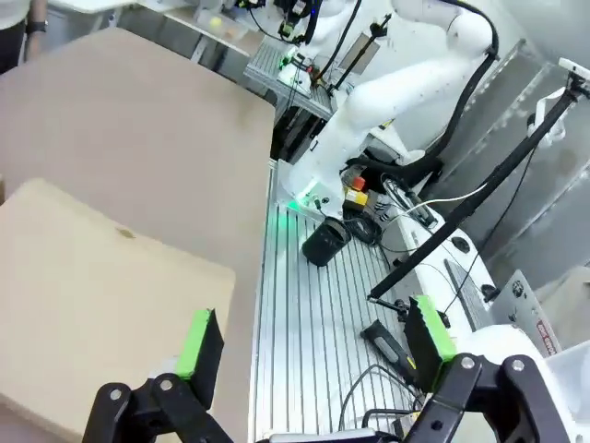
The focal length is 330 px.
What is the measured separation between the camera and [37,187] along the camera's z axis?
266 mm

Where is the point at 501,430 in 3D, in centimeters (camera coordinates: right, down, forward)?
(6.8, 6.7, 8.0)

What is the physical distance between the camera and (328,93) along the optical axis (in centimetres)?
217.1

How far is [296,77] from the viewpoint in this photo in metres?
1.828

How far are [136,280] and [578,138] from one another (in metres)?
3.936

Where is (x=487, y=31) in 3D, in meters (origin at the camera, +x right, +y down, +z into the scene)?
(0.450, -0.458, 0.596)

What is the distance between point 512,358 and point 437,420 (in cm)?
4.0

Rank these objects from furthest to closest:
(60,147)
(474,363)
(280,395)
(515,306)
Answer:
(515,306) > (280,395) > (60,147) > (474,363)

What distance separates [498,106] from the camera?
140.46 inches

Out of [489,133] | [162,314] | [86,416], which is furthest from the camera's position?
[489,133]

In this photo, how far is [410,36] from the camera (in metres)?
2.626

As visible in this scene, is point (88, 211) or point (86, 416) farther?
point (88, 211)

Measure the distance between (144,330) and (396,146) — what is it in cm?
205.5

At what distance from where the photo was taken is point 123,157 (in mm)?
481

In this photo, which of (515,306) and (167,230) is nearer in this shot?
(167,230)

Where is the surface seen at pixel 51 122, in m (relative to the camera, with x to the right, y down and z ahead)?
(-0.402, -0.172, 0.424)

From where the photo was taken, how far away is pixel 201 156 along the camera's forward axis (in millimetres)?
603

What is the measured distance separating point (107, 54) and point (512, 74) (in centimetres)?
462.9

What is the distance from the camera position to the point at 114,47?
0.694m

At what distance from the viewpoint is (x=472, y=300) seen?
94.9 centimetres

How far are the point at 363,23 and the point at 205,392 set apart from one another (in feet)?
10.276

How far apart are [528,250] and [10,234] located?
372.6cm

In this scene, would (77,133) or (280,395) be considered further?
(280,395)
